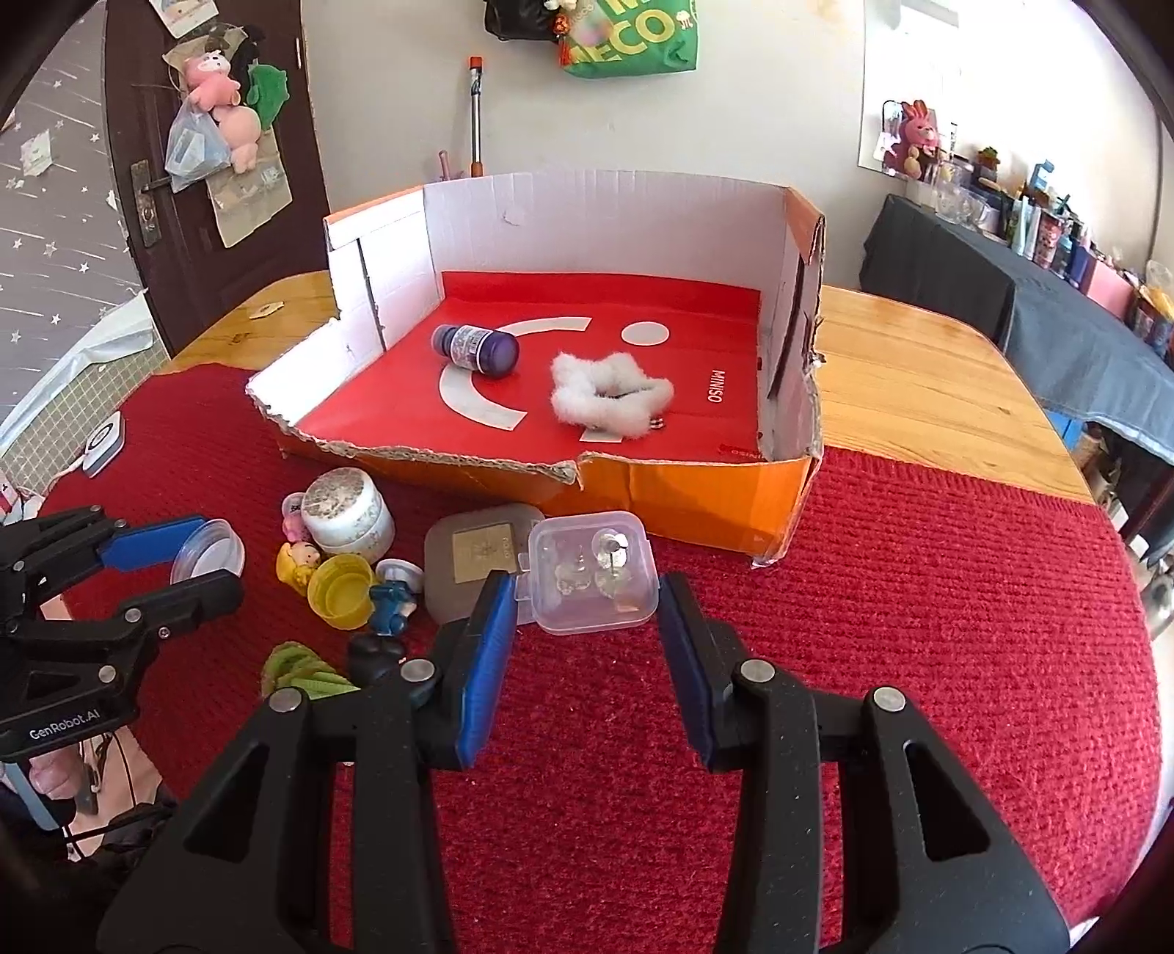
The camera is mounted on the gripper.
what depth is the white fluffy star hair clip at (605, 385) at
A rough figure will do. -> ~23 centimeters.
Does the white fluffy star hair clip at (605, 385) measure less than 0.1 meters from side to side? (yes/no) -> Yes.
